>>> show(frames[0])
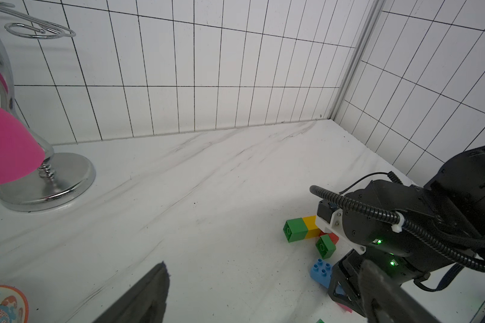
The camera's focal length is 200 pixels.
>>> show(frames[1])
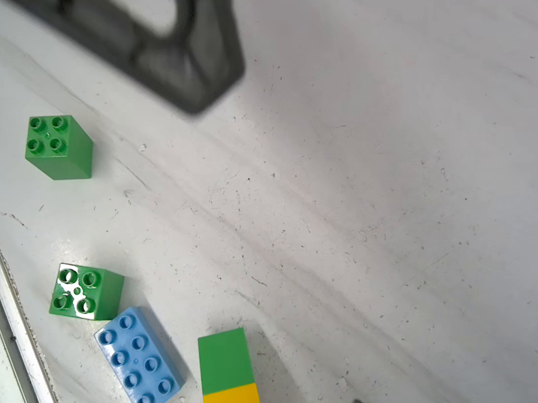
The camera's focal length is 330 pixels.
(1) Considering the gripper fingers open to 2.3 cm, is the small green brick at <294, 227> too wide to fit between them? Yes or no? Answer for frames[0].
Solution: Yes
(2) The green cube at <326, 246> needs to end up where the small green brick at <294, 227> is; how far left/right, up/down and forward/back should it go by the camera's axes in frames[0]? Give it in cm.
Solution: Left by 6.0 cm; up by 2.9 cm; forward by 1.7 cm
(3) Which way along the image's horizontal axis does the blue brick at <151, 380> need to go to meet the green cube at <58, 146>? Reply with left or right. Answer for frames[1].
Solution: Left
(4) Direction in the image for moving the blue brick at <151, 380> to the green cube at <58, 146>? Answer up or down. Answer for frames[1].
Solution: Up
